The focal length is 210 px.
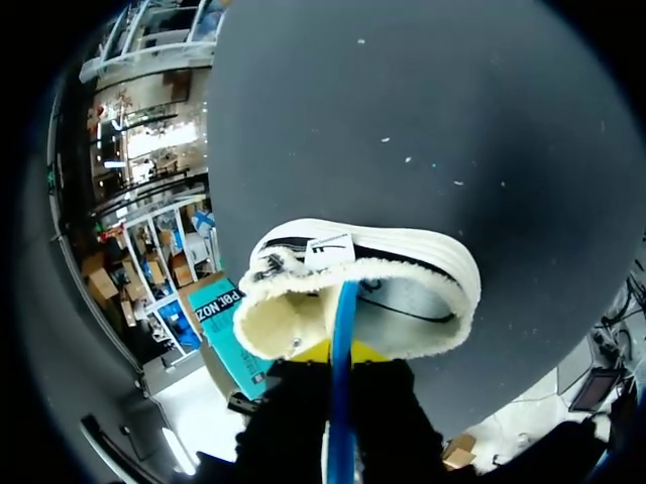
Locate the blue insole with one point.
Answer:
(343, 314)

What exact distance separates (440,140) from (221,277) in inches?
88.32

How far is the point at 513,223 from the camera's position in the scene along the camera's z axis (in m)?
0.10

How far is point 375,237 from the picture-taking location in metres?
0.17

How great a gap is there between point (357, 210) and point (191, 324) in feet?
11.23

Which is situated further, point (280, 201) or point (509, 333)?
point (280, 201)

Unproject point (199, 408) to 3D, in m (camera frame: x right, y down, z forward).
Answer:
(-2.253, 2.476, 2.253)

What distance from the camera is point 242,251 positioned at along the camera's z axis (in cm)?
41.5

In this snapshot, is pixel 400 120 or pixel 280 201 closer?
pixel 400 120

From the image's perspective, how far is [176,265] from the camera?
218.6cm

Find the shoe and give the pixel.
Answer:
(404,292)

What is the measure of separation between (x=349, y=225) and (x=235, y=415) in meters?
3.68

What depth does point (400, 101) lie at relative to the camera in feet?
0.38

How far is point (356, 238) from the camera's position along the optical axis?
0.574 feet

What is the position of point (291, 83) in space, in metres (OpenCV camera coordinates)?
(-0.049, -0.191, 0.168)

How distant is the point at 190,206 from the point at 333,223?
8.750 ft

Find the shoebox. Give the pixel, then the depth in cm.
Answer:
(227, 334), 42.4 cm

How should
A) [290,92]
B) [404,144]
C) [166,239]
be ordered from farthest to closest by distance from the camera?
[166,239] > [290,92] > [404,144]

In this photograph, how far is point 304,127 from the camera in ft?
0.60

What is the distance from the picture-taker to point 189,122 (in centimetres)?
275.4
